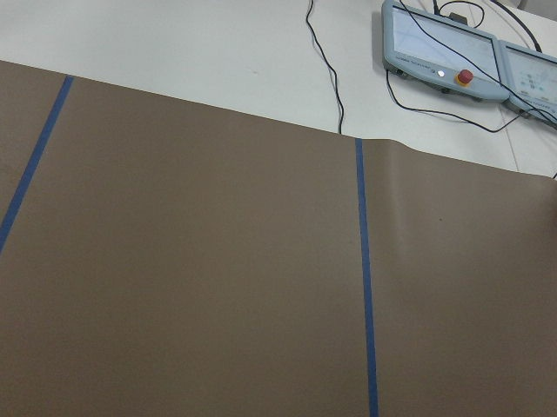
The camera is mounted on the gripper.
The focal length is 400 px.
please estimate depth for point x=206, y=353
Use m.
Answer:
0.407 m
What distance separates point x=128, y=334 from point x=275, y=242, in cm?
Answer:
18.7 cm
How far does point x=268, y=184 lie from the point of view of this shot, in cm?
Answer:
52.0 cm
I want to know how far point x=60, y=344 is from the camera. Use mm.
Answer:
377 mm
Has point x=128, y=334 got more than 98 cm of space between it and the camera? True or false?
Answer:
False
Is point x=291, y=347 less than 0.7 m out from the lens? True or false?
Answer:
True
